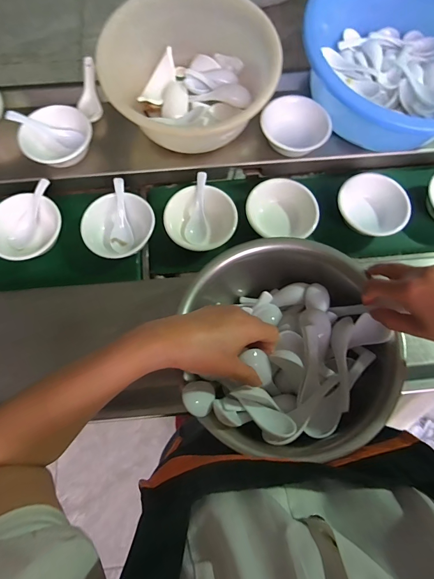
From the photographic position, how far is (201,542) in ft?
0.727

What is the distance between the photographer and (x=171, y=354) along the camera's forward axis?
0.270 m

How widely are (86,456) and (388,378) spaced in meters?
1.212

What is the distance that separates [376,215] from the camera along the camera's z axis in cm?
55.3

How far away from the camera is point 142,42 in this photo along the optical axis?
0.544 metres

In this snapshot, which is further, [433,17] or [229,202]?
[433,17]

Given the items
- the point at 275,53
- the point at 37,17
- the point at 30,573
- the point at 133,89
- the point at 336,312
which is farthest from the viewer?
the point at 37,17

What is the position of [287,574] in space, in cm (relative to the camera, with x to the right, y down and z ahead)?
(4.0, 16.4, 18.9)

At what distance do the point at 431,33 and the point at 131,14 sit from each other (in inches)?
20.77

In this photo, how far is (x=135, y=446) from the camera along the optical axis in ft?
4.128

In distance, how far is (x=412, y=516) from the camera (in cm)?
23.2

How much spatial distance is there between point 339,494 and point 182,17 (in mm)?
676

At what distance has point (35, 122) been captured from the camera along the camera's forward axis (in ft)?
1.743

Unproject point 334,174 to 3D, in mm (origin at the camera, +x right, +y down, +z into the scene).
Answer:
(217, -213, 607)

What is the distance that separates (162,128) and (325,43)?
378 mm

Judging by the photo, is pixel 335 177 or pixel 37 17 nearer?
pixel 335 177

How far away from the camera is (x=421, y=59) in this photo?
0.574 metres

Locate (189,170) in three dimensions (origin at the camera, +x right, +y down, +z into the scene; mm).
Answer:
(-49, -212, 588)

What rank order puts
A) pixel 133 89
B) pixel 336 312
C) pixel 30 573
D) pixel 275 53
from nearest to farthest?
1. pixel 30 573
2. pixel 336 312
3. pixel 275 53
4. pixel 133 89

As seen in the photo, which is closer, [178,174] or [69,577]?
[69,577]

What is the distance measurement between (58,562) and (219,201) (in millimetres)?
466

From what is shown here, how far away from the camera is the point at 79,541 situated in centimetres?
21.4

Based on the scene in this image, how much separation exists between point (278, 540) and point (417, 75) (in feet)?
2.307
